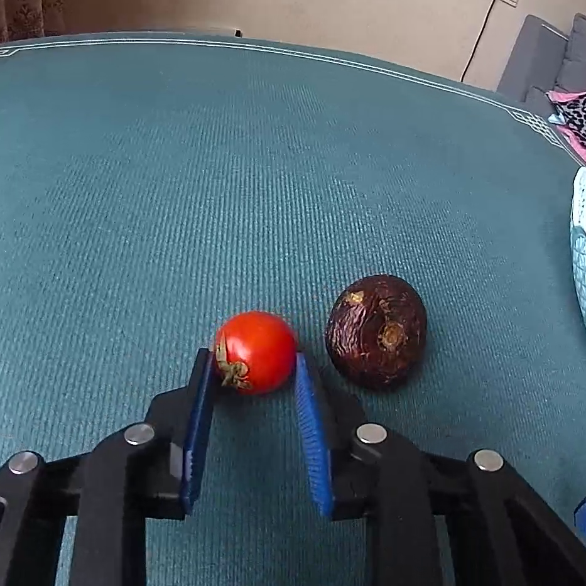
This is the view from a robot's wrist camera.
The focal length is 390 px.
Query: To get to the dark wrinkled fruit at (377, 341), must the small red tomato at (256, 349) move right or left in the picture?
Result: right
Query: Quick one: the small red tomato at (256, 349) narrower than 2.4 inches?
Result: yes
